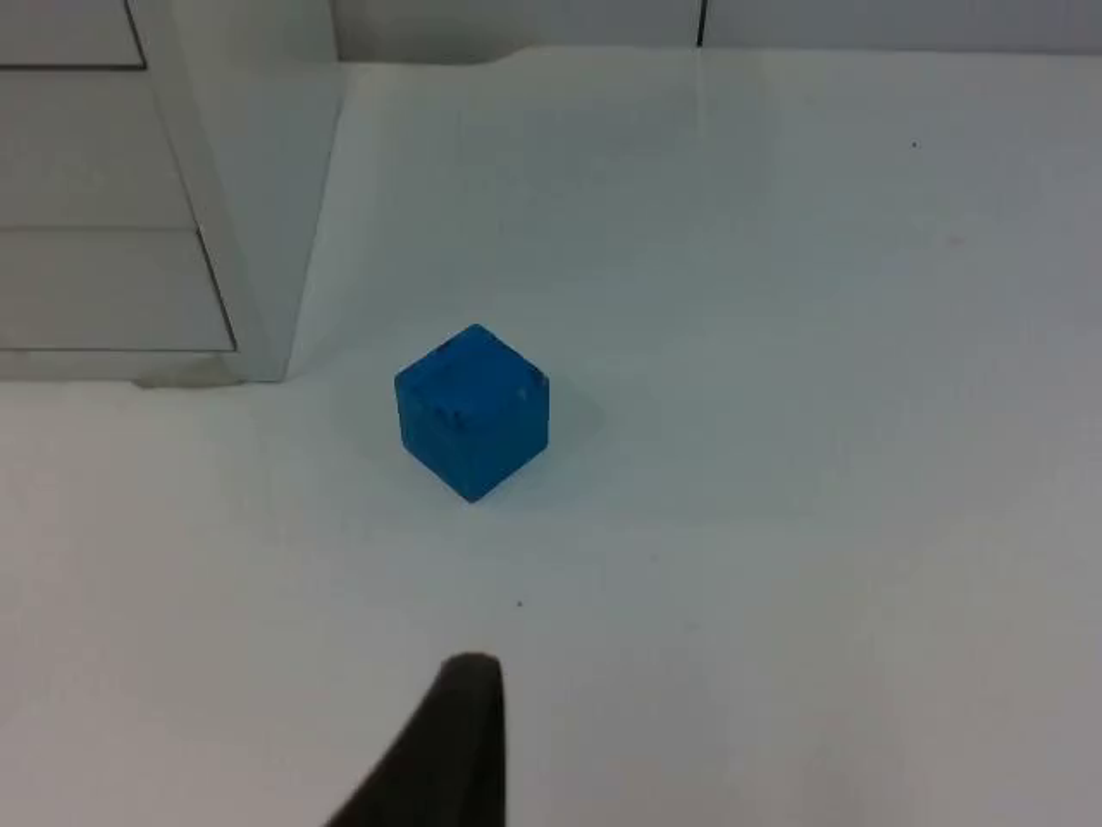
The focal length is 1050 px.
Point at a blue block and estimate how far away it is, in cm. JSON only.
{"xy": [472, 400], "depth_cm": 45.2}
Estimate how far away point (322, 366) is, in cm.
53.4
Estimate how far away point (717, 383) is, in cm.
52.7
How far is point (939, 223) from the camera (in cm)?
60.8
